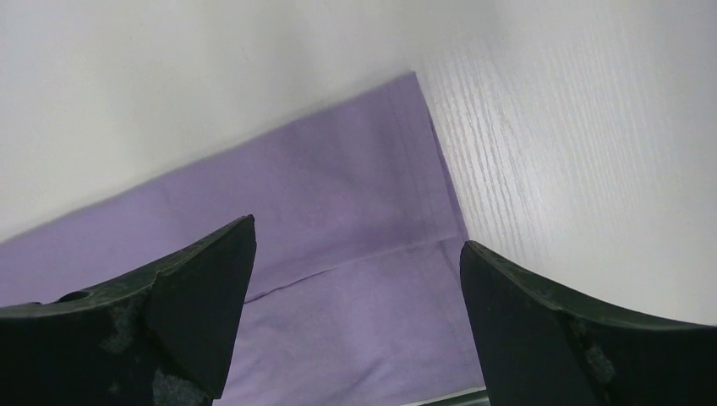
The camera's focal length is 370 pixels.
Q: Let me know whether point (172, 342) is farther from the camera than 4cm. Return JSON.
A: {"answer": true}
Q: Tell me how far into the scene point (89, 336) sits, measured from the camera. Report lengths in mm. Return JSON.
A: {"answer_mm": 61}
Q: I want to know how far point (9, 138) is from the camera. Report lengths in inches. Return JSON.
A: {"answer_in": 10.4}
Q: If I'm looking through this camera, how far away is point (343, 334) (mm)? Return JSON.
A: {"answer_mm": 280}
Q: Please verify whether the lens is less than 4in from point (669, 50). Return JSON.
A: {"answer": false}
